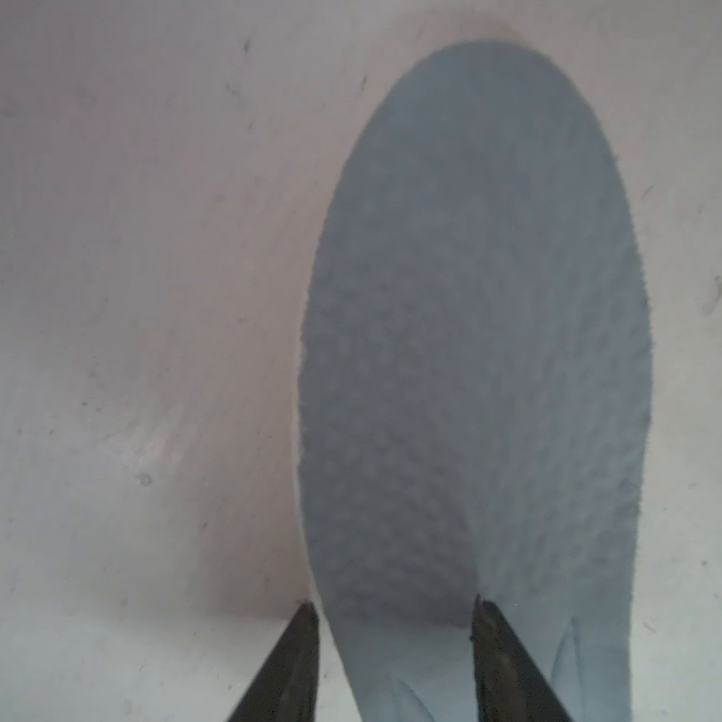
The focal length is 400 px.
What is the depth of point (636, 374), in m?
0.106
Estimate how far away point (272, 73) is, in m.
0.080
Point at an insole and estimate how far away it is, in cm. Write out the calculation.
Position in the image: (475, 374)
Opposite edges: (299, 380), (650, 383)
Size in pixels = sqrt((650 - 299)**2 + (383 - 380)**2) = 351 px
Real size ~ 9.1 cm
Distance from the camera = focal length * real size / size in pixels = 400 * 9.1 / 351 = 10.4 cm
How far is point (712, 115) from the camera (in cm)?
9.4
